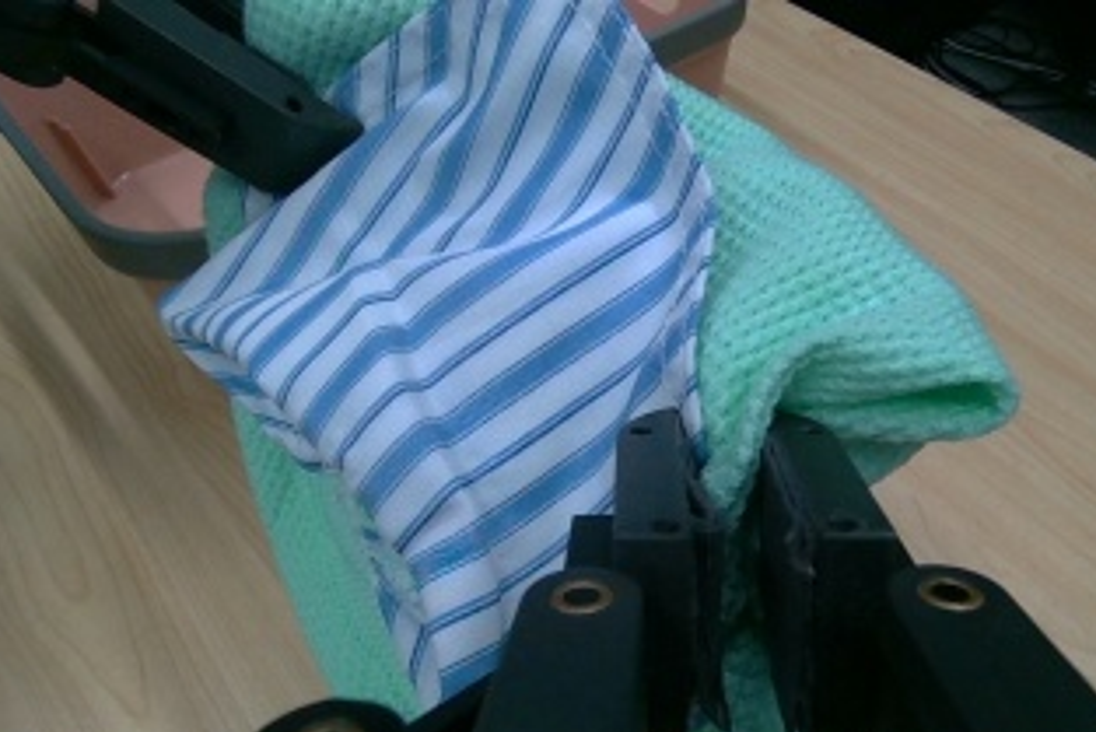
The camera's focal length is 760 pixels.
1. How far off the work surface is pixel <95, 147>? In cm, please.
2.2 cm
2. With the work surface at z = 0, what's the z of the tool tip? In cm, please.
14.2 cm
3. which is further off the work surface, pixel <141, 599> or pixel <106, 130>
pixel <106, 130>
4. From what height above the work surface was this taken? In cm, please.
23.6 cm
